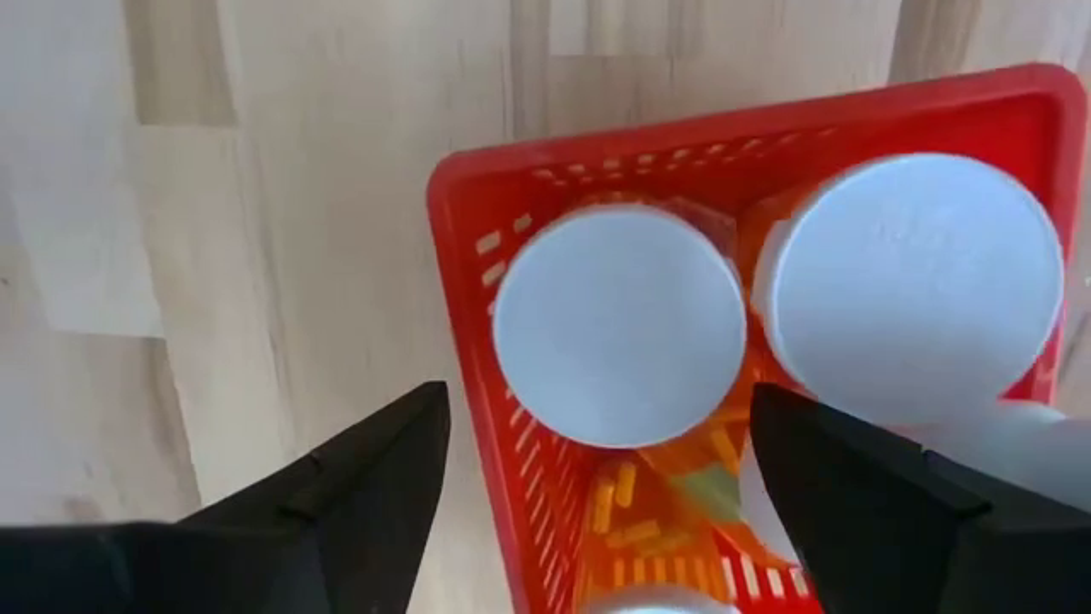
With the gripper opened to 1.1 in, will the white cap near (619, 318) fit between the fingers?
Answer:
nope
